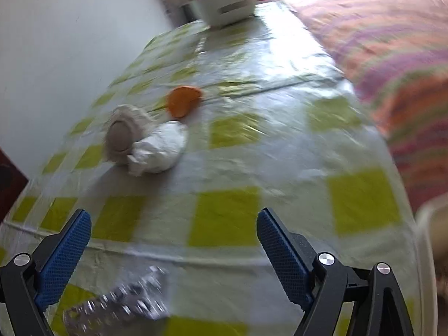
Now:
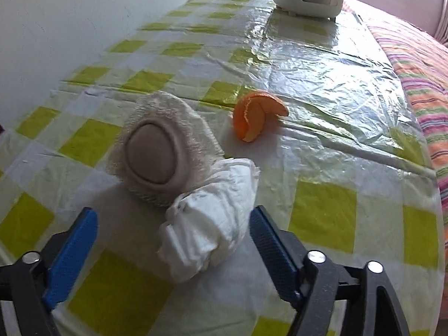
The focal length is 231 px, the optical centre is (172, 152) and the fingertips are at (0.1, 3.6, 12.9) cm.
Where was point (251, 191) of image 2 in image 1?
[176, 133]
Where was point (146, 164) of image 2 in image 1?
[119, 142]
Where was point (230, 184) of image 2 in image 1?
[159, 130]
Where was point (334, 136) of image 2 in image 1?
[241, 91]
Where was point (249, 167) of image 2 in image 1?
[176, 124]
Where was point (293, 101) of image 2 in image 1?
[212, 85]
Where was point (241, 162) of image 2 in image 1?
[169, 122]
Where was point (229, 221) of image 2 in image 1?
[159, 143]
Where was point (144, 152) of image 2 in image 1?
[115, 136]
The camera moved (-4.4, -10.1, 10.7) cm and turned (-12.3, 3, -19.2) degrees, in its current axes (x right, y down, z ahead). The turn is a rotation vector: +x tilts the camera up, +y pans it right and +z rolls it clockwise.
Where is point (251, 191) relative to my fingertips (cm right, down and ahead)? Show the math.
Match in image 1: (176, 133)
Lens distortion: small
Without the rotation = (176, 133) rotated by (12.3, -3, 19.2) degrees = (179, 83)
Disparity in y = 83 − 191 = -108 px
Pixels from centre = 83 − 152 = -69 px
Depth = (focal length × move down − pixels from centre × move ahead) ÷ disparity = (231 × (-10.1) − (-69) × 10.7) ÷ (-108) = (-2333.1 − (-738.3)) ÷ (-108) = -1594.8 ÷ (-108) = 14.8 cm
Right of the camera ≈ 5.3 cm
Down from the camera ≈ 2.6 cm
Offset = (right, down, depth) − fingertips = (5.3, 2.6, 14.8) − (0.1, 3.6, 12.9) = (5.2, -1.0, 1.9) cm
Would closing now pinch that exact spot? no
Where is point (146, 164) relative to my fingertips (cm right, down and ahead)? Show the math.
Match in image 1: (119, 142)
Lens distortion: small
Without the rotation = (119, 142) rotated by (12.3, -3, 19.2) degrees = (119, 71)
Disparity in y = 71 − 164 = -93 px
Pixels from centre = 71 − 152 = -81 px
Depth = (focal length × move down − pixels from centre × move ahead) ÷ disparity = (231 × (-10.1) − (-81) × 10.7) ÷ (-93) = (-2333.1 − (-866.7)) ÷ (-93) = -1466.4 ÷ (-93) = 15.8 cm
Right of the camera = (x − centre x) × depth ÷ focal length = (146 − 172) × 15.8 ÷ 231 = -1.8 cm
Down from the camera = (y − centre y) × depth ÷ focal length = (164 − 152) × 15.8 ÷ 231 = 0.8 cm
Offset = (right, down, depth) − fingertips = (-1.8, 0.8, 15.8) − (0.1, 3.6, 12.9) = (-1.9, -2.8, 2.9) cm
Would closing now pinch that exact spot? no
